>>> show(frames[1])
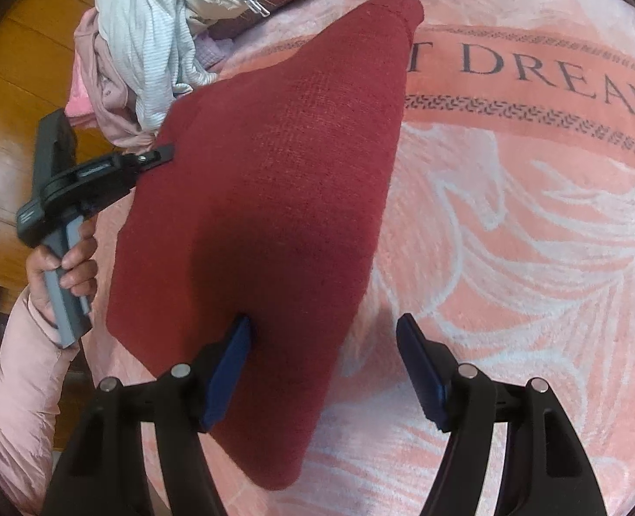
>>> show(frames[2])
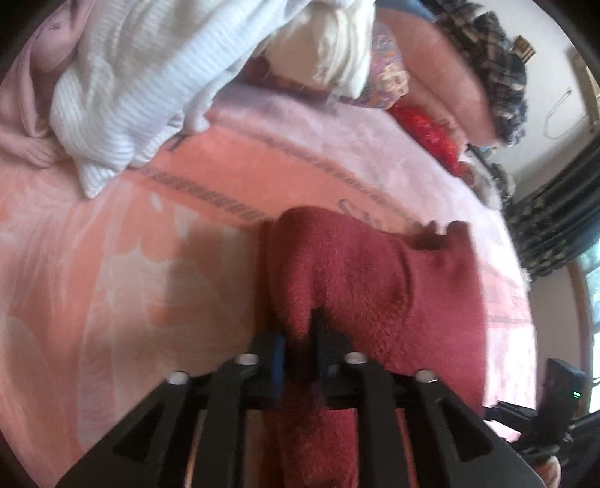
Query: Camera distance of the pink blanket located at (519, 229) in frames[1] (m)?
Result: 0.106
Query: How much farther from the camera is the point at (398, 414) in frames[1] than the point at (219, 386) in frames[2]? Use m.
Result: 0.057
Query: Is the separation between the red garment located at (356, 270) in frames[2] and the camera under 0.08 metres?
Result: no
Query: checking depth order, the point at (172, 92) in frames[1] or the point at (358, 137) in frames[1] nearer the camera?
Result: point at (358, 137) in frames[1]
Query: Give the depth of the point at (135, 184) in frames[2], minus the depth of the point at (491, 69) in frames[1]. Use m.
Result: 0.035
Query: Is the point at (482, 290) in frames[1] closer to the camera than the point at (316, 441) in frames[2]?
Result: no
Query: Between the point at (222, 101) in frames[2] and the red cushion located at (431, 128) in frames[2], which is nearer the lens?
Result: point at (222, 101) in frames[2]
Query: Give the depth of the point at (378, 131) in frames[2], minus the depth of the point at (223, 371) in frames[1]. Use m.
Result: 0.304
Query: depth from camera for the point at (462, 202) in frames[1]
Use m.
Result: 0.125
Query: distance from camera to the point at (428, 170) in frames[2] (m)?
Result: 0.419
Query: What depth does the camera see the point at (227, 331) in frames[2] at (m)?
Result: 0.144
